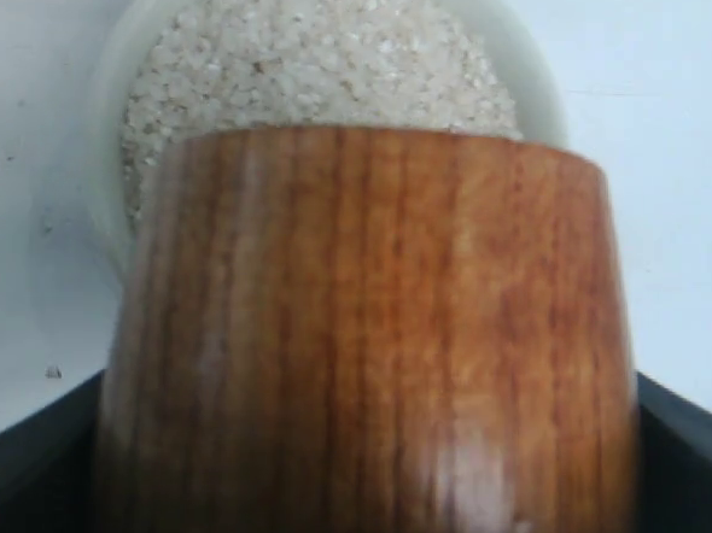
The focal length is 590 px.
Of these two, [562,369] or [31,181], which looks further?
[31,181]

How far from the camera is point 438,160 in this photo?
69mm

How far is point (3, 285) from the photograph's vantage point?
191 millimetres

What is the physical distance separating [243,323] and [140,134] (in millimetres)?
100

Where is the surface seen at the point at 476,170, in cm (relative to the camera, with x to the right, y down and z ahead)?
(1.4, -1.1, 7.1)

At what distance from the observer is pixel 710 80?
0.238 m

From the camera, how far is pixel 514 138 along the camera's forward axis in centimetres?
17.2

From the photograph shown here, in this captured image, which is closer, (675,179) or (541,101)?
(541,101)

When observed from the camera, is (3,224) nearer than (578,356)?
No

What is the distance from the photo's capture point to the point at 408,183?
0.069 meters

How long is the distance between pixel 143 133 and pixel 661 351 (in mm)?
204

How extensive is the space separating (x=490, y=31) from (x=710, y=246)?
0.453ft

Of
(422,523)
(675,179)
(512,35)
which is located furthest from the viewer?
(675,179)

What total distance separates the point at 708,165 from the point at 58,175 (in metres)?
0.242

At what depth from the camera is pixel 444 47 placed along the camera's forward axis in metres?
0.167

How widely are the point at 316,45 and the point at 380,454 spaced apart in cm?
12.3

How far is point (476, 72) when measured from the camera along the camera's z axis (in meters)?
0.170

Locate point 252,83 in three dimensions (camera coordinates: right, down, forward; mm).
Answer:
(-27, -47, 152)

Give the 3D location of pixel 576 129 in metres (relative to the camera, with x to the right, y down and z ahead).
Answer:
(0.084, -0.052, 0.227)

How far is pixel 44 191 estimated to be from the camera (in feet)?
0.634

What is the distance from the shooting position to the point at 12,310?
19.1 centimetres

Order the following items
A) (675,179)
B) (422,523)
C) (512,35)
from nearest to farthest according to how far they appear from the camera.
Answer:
(422,523) < (512,35) < (675,179)

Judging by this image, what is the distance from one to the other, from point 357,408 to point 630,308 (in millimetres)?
199
